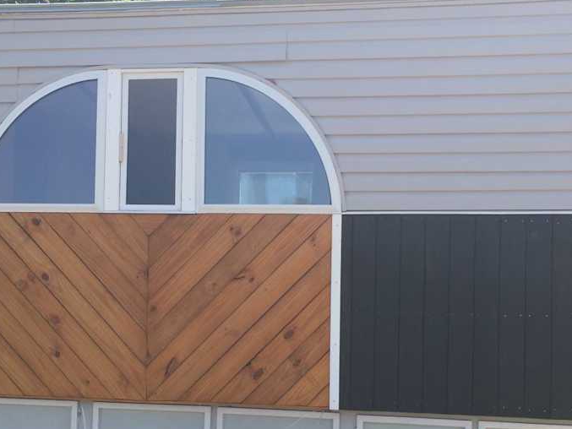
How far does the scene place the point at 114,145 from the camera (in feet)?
17.1

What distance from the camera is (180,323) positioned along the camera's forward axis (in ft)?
16.6

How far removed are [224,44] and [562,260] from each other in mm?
2401

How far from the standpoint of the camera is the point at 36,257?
17.2ft

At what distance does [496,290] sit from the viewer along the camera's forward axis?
4858mm

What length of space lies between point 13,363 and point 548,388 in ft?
10.7

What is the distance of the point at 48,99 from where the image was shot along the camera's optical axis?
534 centimetres

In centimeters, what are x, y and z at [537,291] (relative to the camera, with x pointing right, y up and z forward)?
(145, -45, 482)

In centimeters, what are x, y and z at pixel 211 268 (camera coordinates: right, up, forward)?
(-45, -33, 507)

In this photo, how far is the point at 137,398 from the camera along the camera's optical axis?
5041mm

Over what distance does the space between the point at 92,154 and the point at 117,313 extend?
1.02 m

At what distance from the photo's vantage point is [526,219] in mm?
4852

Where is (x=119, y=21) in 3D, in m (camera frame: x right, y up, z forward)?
(-1.05, 1.21, 5.31)

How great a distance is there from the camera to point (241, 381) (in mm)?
4971

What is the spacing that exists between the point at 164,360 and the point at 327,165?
155 centimetres

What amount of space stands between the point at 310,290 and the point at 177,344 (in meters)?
0.88

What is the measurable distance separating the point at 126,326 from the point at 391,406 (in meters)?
1.69

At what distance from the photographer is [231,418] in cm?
503
